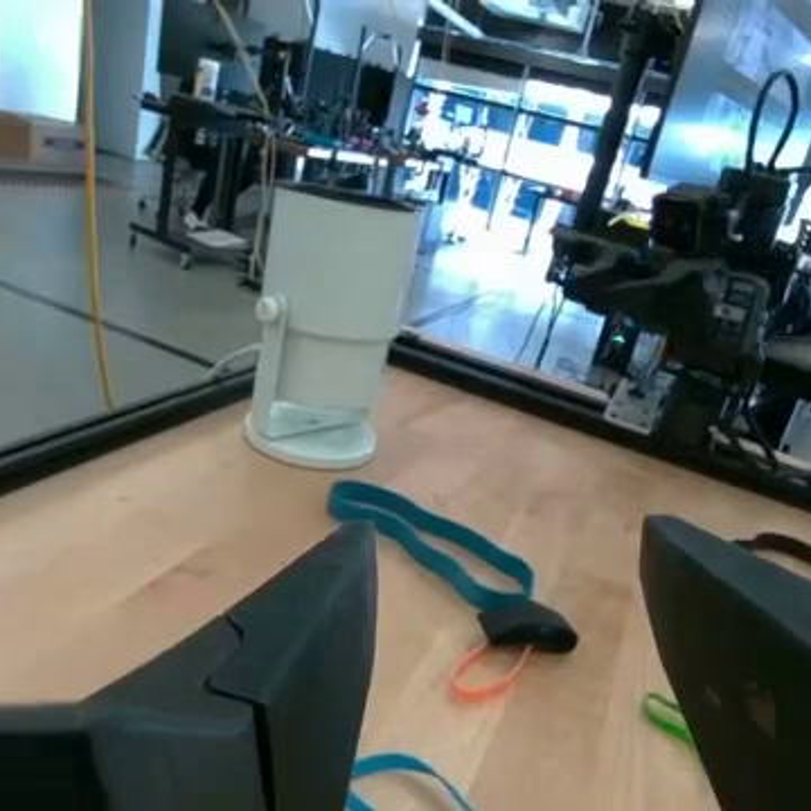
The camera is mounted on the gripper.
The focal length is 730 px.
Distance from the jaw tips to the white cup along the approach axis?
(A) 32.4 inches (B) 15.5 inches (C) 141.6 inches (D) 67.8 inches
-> B
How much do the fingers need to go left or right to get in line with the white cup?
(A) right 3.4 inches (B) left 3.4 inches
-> B
